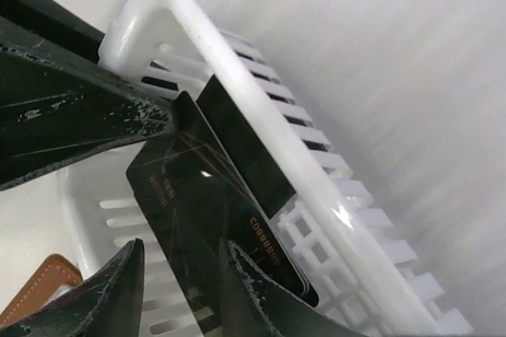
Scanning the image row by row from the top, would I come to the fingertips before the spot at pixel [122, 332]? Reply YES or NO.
YES
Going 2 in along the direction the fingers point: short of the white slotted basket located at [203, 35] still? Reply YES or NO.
NO
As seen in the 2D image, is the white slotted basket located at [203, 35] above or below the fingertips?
above
